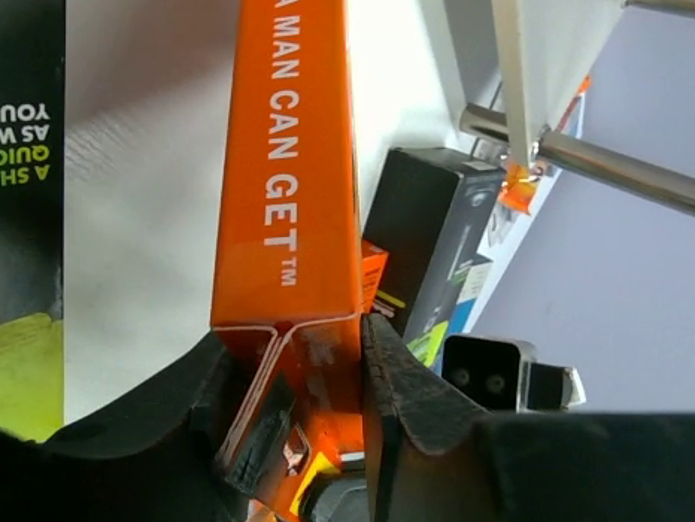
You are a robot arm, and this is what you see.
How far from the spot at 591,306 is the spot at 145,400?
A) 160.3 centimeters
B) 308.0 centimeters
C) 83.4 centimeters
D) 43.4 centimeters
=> C) 83.4 centimeters
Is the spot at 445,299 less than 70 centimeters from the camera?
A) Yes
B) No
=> A) Yes
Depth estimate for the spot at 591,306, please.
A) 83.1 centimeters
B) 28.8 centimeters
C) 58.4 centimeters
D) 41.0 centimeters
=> A) 83.1 centimeters
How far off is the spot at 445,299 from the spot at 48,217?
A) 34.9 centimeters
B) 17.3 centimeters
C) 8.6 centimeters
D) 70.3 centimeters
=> A) 34.9 centimeters
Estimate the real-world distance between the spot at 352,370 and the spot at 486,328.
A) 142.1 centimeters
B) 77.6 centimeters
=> B) 77.6 centimeters
